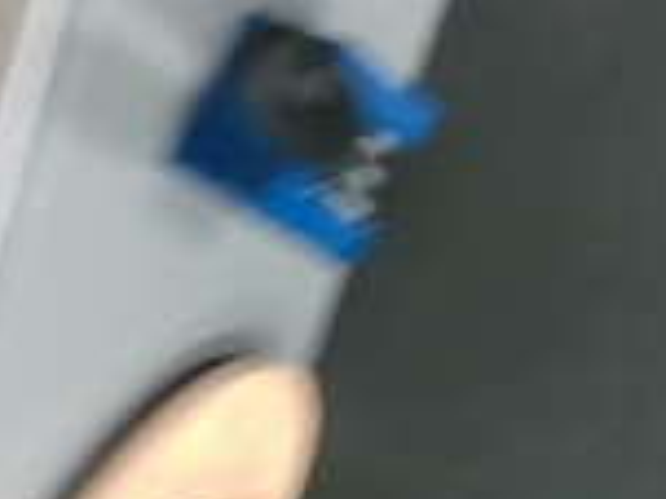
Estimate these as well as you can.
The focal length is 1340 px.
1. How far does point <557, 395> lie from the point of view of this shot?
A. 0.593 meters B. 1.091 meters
A. 0.593 meters
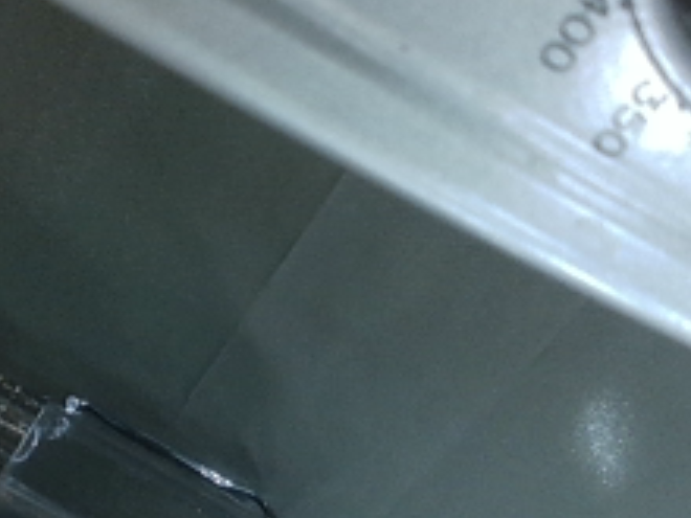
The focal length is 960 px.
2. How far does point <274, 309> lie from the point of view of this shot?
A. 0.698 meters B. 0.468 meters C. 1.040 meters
B. 0.468 meters
